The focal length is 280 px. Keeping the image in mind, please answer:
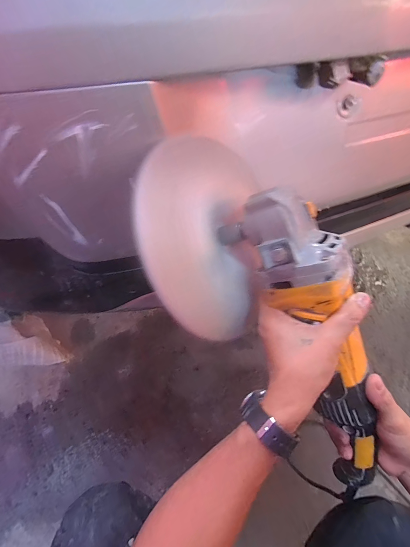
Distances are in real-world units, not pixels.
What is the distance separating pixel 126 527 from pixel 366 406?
1.099 feet

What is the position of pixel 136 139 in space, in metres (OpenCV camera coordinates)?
(-0.072, -0.141, 0.293)

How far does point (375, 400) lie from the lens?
30.0 centimetres

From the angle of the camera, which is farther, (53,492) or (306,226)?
(53,492)

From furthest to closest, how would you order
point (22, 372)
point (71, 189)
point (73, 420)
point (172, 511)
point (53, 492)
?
point (22, 372), point (73, 420), point (53, 492), point (71, 189), point (172, 511)

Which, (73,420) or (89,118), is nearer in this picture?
(89,118)

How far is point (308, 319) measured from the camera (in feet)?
0.950

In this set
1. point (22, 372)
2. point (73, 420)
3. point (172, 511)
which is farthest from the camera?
point (22, 372)

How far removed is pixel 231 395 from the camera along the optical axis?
0.781 meters

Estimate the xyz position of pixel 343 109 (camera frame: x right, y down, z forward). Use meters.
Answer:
(0.204, -0.241, 0.411)

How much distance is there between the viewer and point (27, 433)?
74.6cm

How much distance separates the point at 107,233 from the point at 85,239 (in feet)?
0.103

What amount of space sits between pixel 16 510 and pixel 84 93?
86.1 centimetres

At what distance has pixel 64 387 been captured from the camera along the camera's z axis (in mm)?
842

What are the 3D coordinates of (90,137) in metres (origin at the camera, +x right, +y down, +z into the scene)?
(-0.116, -0.138, 0.283)

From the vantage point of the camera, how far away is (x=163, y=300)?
267 mm

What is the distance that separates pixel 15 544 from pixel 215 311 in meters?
0.738

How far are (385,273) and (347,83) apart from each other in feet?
3.198

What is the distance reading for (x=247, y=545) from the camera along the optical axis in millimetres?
600

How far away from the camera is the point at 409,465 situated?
31.4 centimetres

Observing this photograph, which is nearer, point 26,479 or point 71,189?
point 71,189

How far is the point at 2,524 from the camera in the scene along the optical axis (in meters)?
0.619

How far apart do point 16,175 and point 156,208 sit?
0.161m
